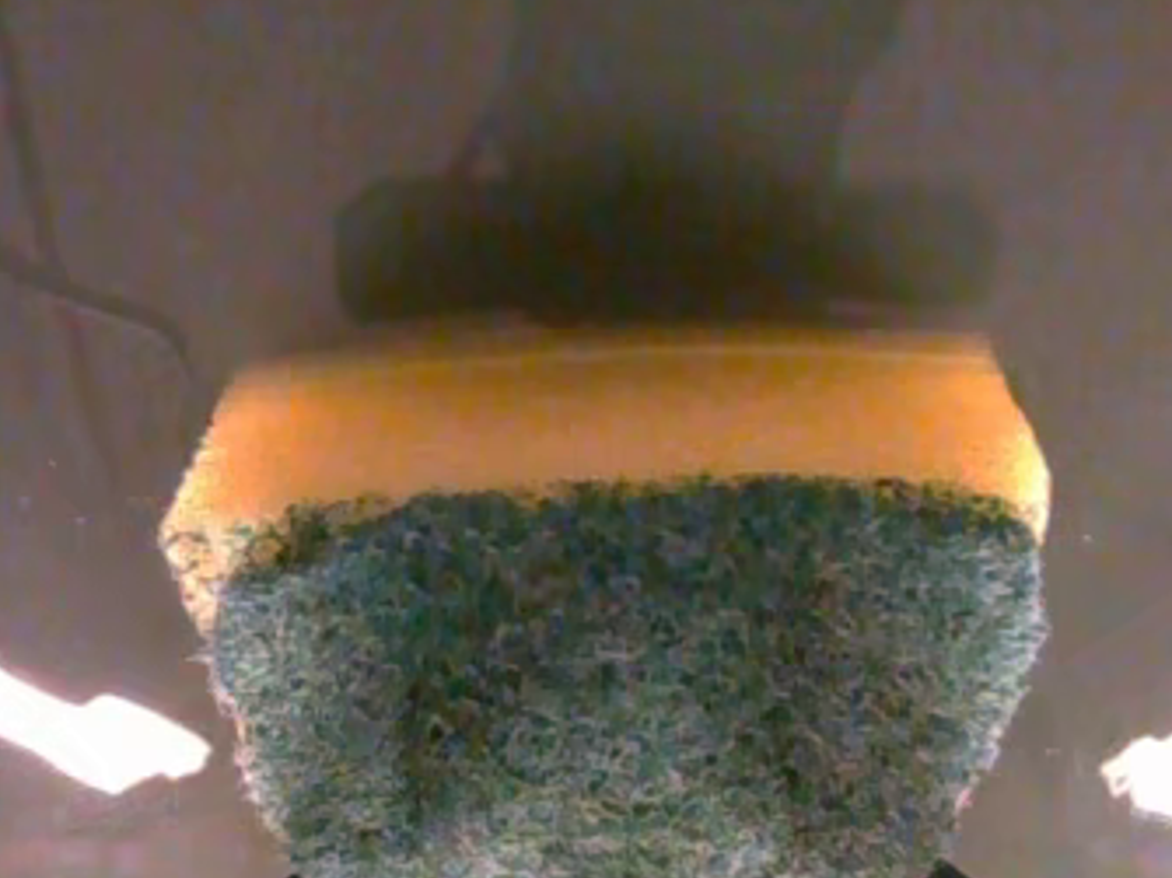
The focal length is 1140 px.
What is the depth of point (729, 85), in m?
0.08
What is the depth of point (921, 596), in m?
0.07
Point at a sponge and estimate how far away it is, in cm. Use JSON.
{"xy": [620, 652], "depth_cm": 7.1}
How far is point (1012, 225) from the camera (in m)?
0.08
